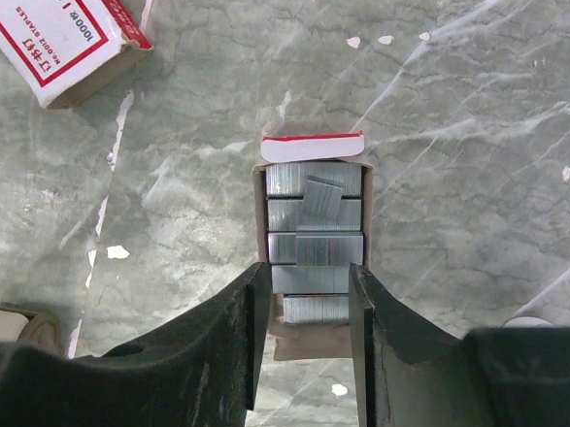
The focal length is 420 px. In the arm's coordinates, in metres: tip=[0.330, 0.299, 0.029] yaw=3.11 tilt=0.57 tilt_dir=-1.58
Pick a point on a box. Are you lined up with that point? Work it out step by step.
Box: pixel (67, 34)
Going straight down, the gripper lands at: (310, 260)
Offset right in the picture ≈ -0.074 m
Offset up in the picture ≈ 0.079 m
Picture right, in the arm's axes = (cos(yaw), sin(yaw)) = (cos(3.11), sin(3.11)) = (-1.000, 0.032)
Picture up, in the arm's axes = (-sin(yaw), cos(yaw)) = (-0.032, -1.000)
Move = offset right × picture right + offset up × picture up = -0.074 × (-1.000, 0.032) + 0.079 × (-0.032, -1.000) = (0.071, -0.081) m
Target = tip + move = (0.330, 0.299) + (0.071, -0.081) = (0.401, 0.218) m
Distance to move = √(0.071² + (-0.081)²) = 0.108 m
Lined up (within 0.02 m)? 0.108 ≥ 0.02, so no
